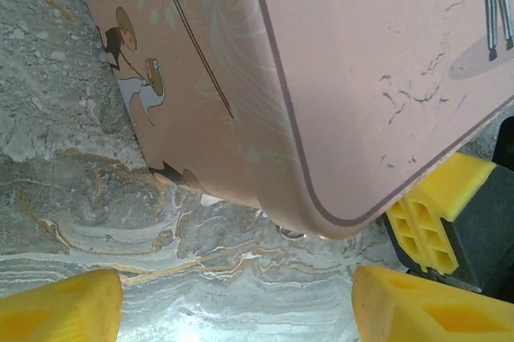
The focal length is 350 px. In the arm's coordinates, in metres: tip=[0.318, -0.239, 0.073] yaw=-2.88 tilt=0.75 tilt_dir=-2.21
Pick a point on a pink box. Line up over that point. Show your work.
Pink box: pixel (299, 76)
Spot straight below the gripper: (150, 241)
Gap right in the picture ≈ -0.009 m, ignoring height (the point only appears right of the landing spot because of the viewpoint)
Gap up in the picture ≈ 0.049 m
Picture right, in the arm's axes = (cos(yaw), sin(yaw)) = (cos(-2.88), sin(-2.88)) = (-0.966, -0.259)
Picture up, in the arm's axes = (-sin(yaw), cos(yaw)) = (0.259, -0.966)
Move = gap right × picture right + gap up × picture up = -0.009 × (-0.966, -0.259) + 0.049 × (0.259, -0.966) = (0.021, -0.045) m
Target = tip + move = (0.318, -0.239) + (0.021, -0.045) = (0.339, -0.284) m
Length of the move = √(0.021² + (-0.045)²) = 0.050 m
Lined up before the move (within 0.02 m)? 0.050 ≥ 0.02, so no
